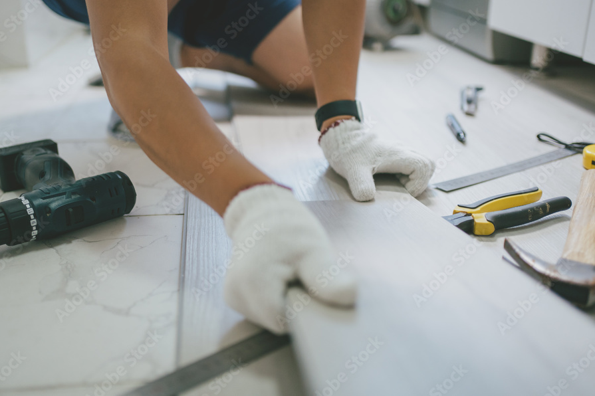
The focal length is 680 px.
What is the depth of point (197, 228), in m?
0.81
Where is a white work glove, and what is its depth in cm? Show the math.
Pixel: (280, 257)
Edge pixels: (240, 192), (327, 302)
Span in the image = sqrt((327 - 240)^2 + (302 - 192)^2) = 140 px
Real span ≈ 12.6 cm
Distance = focal length * real span / span in the image = 680 * 12.6 / 140 = 61.2 cm
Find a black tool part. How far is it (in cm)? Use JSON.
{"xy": [48, 212], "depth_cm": 75.4}
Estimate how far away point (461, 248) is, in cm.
72.6
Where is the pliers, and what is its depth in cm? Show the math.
Pixel: (505, 212)
Edge pixels: (444, 218), (569, 200)
Span in the image = sqrt((569 - 444)^2 + (218 - 200)^2) = 126 px
Real span ≈ 14.7 cm
Distance = focal length * real span / span in the image = 680 * 14.7 / 126 = 79.3 cm
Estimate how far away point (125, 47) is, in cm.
66.6
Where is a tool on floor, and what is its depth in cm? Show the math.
Pixel: (523, 163)
Edge pixels: (434, 187), (591, 142)
Span in the image = sqrt((591 - 434)^2 + (187 - 142)^2) = 163 px
Real span ≈ 23.2 cm
Distance = focal length * real span / span in the image = 680 * 23.2 / 163 = 96.8 cm
